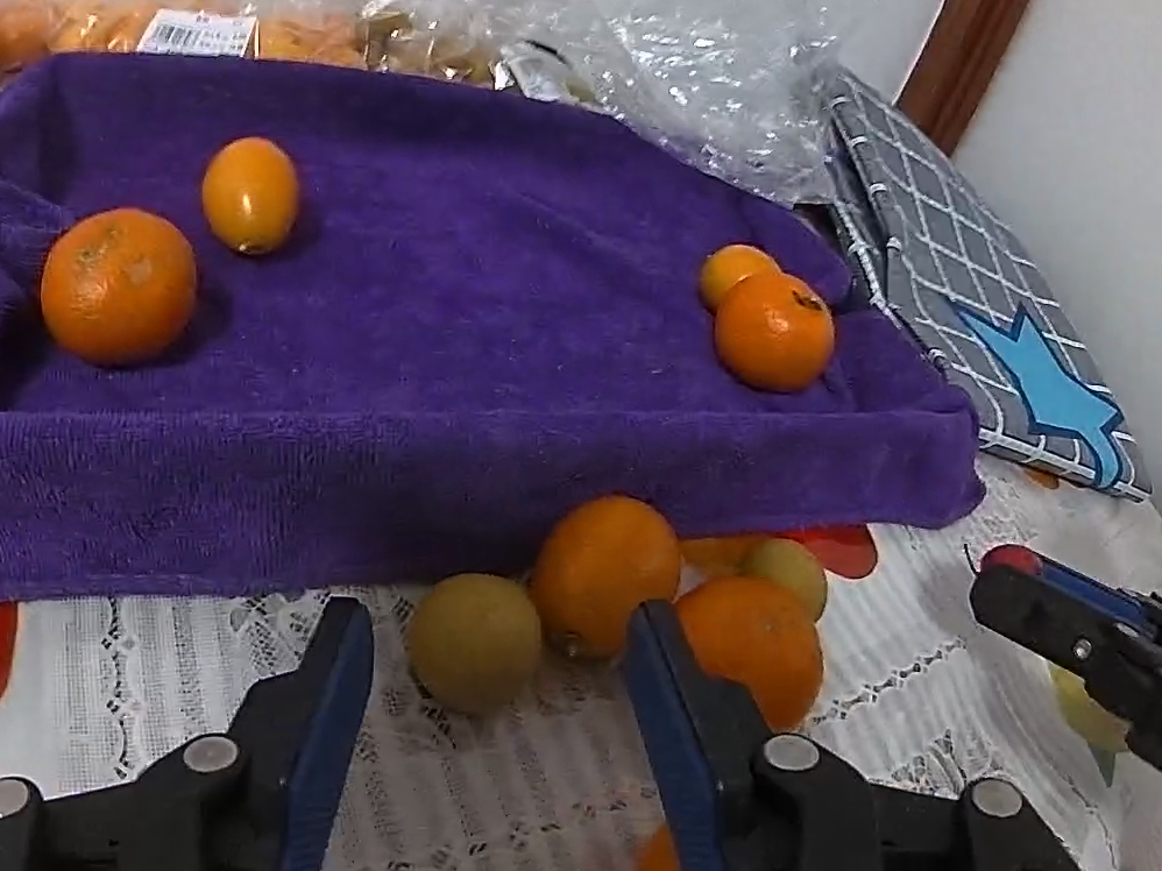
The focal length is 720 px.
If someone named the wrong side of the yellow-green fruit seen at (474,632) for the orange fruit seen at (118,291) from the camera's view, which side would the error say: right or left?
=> right
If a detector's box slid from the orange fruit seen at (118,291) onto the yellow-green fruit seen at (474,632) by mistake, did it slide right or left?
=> right
